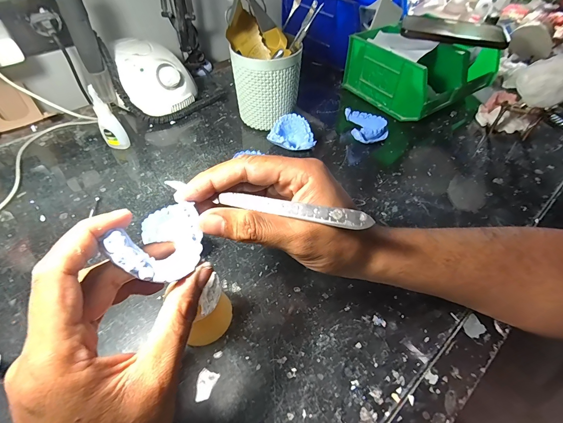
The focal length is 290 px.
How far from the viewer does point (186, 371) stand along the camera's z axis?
0.777 ft

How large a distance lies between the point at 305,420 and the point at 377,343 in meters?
0.086

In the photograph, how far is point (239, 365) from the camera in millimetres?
242

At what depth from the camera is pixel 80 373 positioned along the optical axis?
0.130 m

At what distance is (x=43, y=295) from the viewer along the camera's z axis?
0.433 ft

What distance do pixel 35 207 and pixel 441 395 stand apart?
0.460 metres

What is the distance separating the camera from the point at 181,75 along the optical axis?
1.505 ft

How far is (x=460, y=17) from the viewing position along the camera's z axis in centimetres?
53.2

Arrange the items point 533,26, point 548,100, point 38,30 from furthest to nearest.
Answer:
point 533,26 > point 38,30 > point 548,100

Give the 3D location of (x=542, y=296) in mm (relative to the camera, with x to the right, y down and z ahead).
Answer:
(203, 66, 226)

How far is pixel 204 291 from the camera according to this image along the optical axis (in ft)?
0.753

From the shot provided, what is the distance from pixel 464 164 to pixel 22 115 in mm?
650

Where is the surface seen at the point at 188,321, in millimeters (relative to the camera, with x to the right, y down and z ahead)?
(-53, 63, 166)

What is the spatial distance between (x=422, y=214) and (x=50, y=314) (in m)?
0.349

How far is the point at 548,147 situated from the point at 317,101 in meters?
0.353

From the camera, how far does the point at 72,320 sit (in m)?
0.135

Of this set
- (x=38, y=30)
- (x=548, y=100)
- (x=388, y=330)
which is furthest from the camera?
(x=38, y=30)

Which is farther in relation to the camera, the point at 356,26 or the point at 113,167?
the point at 356,26

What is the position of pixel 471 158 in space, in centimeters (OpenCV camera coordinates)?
(26.9, -7.5, 41.2)

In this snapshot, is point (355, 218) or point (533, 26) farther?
point (533, 26)

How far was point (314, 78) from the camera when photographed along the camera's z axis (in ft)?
1.872

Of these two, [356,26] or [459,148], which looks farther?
[356,26]

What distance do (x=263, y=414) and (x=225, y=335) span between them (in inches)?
2.65
